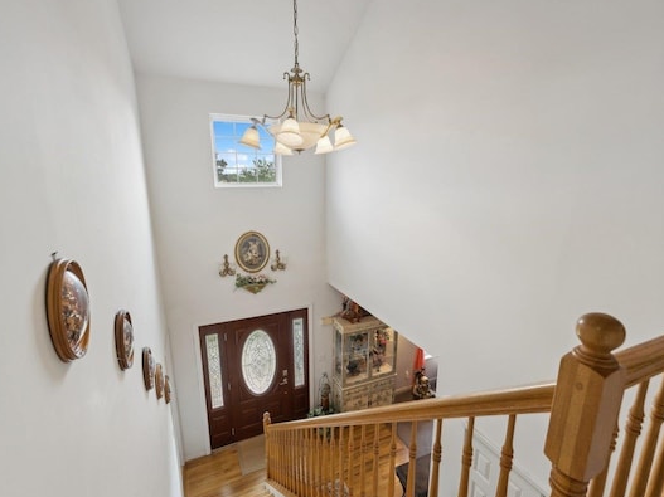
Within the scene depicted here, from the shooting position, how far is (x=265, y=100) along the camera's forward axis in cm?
430

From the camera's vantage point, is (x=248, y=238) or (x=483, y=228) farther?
(x=248, y=238)

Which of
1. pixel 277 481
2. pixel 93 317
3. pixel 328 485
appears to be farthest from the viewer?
pixel 277 481

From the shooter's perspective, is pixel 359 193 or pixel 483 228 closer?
pixel 483 228

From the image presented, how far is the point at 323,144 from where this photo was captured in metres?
2.20

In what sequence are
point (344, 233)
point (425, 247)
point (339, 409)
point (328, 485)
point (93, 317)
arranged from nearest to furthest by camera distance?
point (93, 317) → point (328, 485) → point (425, 247) → point (344, 233) → point (339, 409)

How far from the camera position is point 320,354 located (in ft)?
17.9

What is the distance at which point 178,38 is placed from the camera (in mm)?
3392

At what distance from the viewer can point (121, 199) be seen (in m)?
2.16

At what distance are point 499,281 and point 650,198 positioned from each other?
37.3 inches

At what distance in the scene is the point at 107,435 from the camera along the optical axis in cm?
130

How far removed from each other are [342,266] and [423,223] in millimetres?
1855

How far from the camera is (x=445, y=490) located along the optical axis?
2886 mm

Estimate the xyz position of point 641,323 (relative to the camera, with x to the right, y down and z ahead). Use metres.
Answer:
(1.52, 0.37, 1.64)

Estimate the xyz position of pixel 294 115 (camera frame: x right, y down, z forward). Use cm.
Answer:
(-24, -85, 210)

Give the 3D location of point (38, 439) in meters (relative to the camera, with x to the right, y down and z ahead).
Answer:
(-0.71, 0.46, 0.79)

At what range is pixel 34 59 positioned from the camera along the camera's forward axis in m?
1.00

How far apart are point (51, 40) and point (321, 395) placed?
5481mm

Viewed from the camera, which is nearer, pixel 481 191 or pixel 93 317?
pixel 93 317

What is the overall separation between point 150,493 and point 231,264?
2885 mm

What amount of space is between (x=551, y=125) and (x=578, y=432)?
6.24ft

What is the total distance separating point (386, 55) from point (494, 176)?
1852 mm

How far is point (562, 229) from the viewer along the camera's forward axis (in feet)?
6.31
